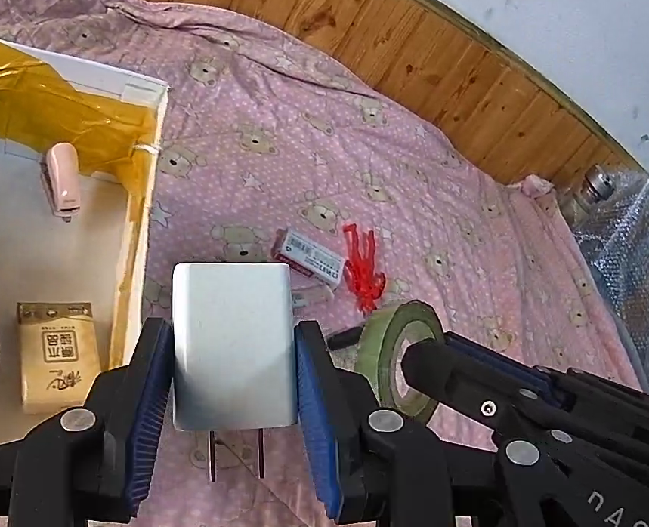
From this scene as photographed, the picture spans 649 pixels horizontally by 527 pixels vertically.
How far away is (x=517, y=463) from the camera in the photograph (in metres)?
0.074

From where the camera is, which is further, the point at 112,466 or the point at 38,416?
the point at 38,416

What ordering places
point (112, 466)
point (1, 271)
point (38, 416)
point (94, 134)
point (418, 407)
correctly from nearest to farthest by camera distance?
point (112, 466)
point (418, 407)
point (38, 416)
point (1, 271)
point (94, 134)

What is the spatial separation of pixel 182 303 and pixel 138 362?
18 millimetres

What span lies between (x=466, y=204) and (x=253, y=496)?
1.926 feet

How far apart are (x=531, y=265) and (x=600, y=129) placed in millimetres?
363

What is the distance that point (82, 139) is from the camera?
0.348 m

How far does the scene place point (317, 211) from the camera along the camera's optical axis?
0.529 metres

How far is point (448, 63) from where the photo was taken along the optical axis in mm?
708

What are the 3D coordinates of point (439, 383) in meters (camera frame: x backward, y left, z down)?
(-0.156, -0.041, 0.042)

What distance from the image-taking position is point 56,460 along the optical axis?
0.209 feet

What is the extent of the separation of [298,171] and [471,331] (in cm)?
28.9

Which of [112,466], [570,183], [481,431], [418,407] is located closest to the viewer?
[112,466]

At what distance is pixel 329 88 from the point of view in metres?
0.692

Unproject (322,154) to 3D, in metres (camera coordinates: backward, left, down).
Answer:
(-0.606, 0.000, -0.144)

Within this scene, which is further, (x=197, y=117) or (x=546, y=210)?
(x=546, y=210)

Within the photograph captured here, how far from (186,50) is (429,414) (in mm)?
569

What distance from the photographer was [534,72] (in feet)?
2.393

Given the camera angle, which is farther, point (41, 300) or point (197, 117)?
point (197, 117)

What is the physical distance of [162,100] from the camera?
31.6cm

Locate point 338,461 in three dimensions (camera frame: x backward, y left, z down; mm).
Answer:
(-78, -4, 35)

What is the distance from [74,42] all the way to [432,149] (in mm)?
578

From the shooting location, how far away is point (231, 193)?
472 millimetres
